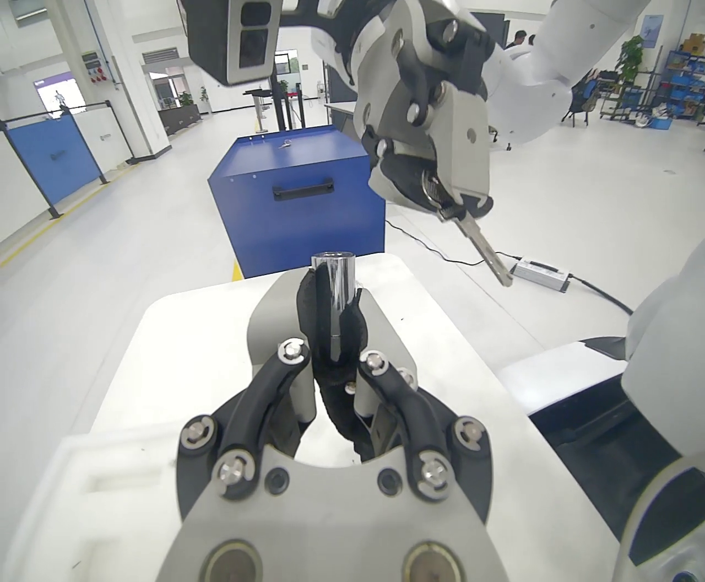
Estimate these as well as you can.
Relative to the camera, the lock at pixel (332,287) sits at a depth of 11.5 cm.
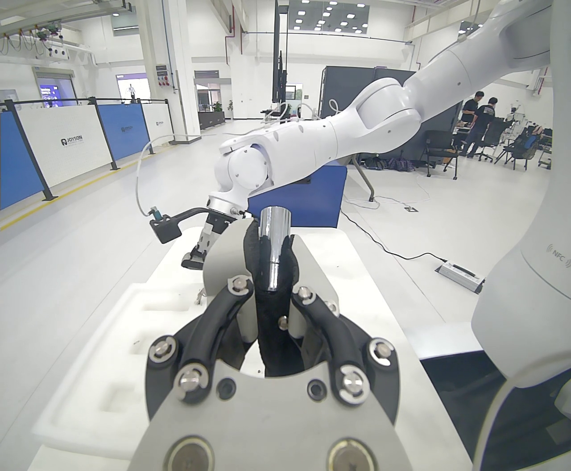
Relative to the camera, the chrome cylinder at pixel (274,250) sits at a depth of 12.9 cm.
